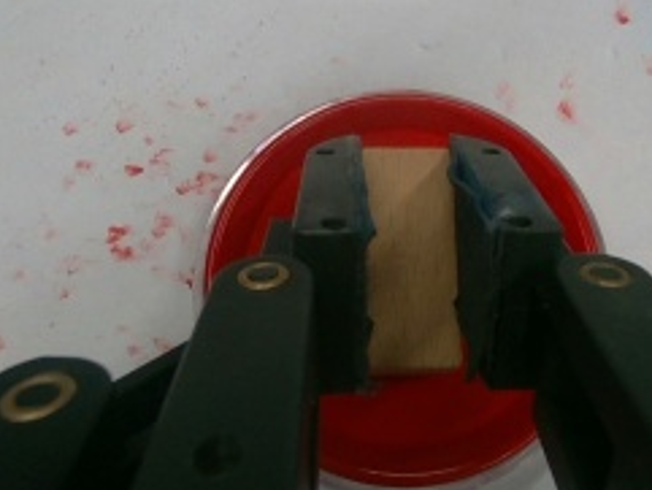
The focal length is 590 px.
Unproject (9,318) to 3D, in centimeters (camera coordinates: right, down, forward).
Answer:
(-6.7, 1.5, 13.1)

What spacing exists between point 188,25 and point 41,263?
0.065 metres

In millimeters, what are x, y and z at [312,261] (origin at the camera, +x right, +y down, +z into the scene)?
(-2, 2, 84)

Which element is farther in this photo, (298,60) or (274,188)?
(298,60)

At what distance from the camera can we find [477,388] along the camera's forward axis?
0.106m

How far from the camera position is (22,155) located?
0.459ft

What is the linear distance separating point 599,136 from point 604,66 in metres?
0.018

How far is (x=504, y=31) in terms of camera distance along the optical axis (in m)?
0.137

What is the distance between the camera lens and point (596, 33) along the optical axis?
0.135 metres

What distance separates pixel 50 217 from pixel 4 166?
0.018 m

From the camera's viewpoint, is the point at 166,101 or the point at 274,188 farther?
the point at 166,101

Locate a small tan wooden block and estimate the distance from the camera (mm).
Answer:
[412, 258], 103 mm

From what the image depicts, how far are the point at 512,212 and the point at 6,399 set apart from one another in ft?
0.219

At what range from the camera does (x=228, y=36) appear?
143mm

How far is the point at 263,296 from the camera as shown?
2.95 inches

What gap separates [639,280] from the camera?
0.245 feet

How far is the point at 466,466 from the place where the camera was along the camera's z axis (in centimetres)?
10.1

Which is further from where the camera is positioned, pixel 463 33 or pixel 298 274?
pixel 463 33
